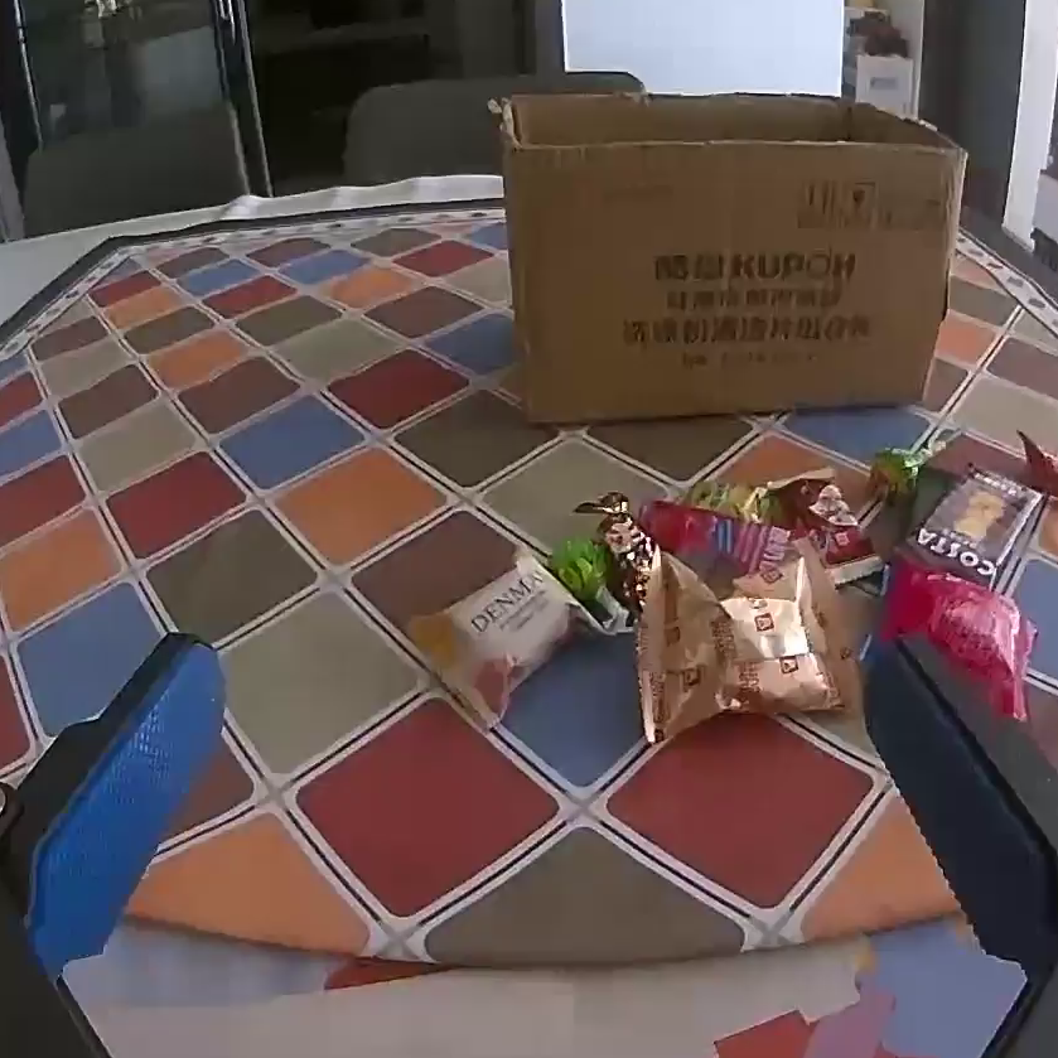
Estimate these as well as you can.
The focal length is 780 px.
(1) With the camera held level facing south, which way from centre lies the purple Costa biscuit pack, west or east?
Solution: west
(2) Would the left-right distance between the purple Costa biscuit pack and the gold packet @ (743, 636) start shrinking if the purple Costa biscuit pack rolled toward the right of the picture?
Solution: no
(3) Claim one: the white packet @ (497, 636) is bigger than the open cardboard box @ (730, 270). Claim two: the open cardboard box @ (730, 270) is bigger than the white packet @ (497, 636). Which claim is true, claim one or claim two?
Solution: claim two
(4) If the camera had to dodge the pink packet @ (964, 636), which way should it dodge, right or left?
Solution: left
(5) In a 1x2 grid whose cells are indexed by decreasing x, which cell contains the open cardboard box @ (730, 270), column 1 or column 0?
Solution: column 0
